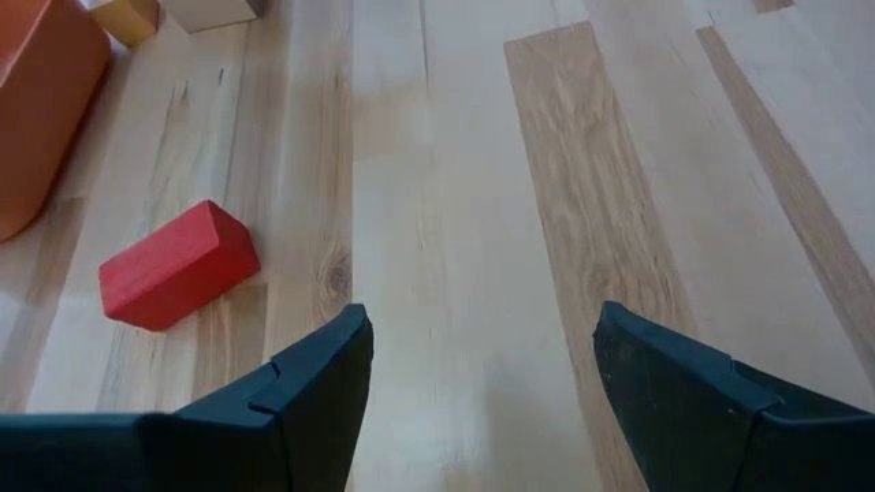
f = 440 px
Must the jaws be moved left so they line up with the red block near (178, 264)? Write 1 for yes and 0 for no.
1
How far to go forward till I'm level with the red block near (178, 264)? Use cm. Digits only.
8.5
